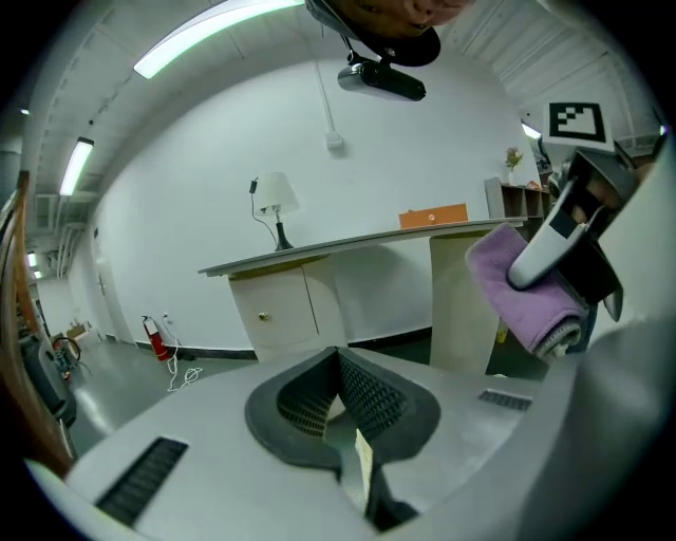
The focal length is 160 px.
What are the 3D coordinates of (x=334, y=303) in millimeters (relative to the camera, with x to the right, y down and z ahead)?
(-3, 118, 552)

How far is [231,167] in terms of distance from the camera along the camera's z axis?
0.821 m

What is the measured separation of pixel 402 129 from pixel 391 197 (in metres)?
0.471

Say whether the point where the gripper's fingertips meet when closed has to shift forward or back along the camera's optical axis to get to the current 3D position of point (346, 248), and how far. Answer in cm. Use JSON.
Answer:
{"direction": "forward", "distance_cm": 26.9}

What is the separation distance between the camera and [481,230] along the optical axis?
1.195 ft

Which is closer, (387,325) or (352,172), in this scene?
(352,172)

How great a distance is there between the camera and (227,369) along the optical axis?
96.7cm

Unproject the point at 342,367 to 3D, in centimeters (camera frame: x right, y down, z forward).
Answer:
(0.5, 6.4, 9.6)

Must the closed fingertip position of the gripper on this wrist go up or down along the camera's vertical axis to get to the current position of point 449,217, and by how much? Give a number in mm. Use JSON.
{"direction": "up", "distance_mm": 231}

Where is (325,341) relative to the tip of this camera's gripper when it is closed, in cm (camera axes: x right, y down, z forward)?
(-3.9, 18.8, 39.8)

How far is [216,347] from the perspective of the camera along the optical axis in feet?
3.554

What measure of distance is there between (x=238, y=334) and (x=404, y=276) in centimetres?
122.9

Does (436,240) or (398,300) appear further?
(398,300)

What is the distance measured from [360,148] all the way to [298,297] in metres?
0.899

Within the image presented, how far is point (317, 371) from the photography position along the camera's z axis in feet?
0.279

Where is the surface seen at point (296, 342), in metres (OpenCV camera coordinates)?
(-0.119, 0.223, 0.457)

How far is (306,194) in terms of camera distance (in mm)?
855

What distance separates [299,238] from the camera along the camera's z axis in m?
0.903

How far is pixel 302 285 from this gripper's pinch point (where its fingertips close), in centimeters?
35.6

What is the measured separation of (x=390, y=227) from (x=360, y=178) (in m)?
0.332

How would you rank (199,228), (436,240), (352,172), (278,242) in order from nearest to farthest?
1. (436,240)
2. (278,242)
3. (352,172)
4. (199,228)

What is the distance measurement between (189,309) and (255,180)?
116.2 centimetres

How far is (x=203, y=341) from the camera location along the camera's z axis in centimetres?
108.1

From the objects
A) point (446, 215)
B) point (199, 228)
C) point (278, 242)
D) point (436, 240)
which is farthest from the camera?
point (199, 228)

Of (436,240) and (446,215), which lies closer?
(446,215)

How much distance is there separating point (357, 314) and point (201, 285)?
114.0 cm

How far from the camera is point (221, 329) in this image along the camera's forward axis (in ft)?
3.419
